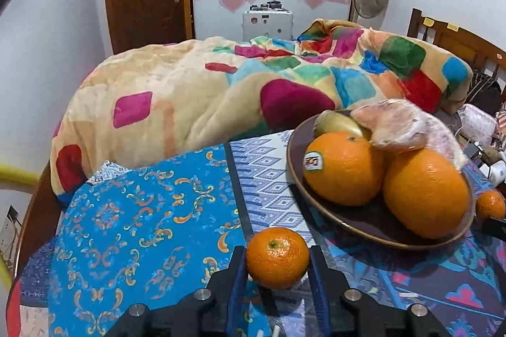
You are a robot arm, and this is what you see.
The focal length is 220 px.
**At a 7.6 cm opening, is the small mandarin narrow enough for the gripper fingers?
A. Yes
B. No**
A. Yes

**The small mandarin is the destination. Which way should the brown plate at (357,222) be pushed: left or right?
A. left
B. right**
A. left

